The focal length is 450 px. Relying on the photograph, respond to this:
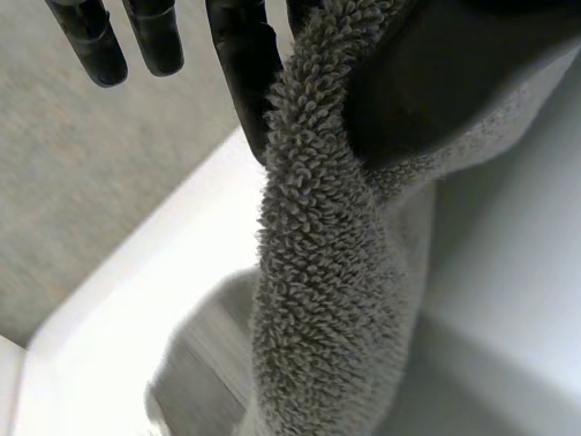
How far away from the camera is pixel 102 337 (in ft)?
1.74

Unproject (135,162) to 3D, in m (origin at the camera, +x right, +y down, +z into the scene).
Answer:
(-0.235, -0.085, 0.688)

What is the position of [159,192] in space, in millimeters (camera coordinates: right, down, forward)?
(-205, -41, 714)

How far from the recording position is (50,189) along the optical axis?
2.132ft

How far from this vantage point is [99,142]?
2.166ft

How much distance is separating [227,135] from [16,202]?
0.32 meters

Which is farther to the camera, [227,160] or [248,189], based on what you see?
[227,160]

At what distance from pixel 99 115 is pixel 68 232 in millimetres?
179

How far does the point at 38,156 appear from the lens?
632mm

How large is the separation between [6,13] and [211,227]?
0.39 m

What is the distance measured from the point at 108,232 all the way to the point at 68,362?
219 mm

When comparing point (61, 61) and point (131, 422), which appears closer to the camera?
point (131, 422)

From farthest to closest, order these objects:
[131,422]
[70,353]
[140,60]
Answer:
1. [140,60]
2. [70,353]
3. [131,422]

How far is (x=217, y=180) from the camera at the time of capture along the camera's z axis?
63.9cm

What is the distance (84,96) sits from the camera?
25.02 inches

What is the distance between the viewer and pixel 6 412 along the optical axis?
1.759 feet

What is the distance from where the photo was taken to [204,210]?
1.951 feet

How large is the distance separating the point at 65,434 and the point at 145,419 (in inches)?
4.84

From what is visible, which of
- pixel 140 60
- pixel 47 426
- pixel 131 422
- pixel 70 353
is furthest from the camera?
pixel 140 60

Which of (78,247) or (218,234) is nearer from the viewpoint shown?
(218,234)

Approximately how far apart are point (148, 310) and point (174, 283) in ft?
0.14

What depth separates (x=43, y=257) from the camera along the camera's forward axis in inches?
26.40

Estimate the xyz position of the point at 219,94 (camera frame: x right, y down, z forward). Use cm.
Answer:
(-11.2, -19.7, 71.4)
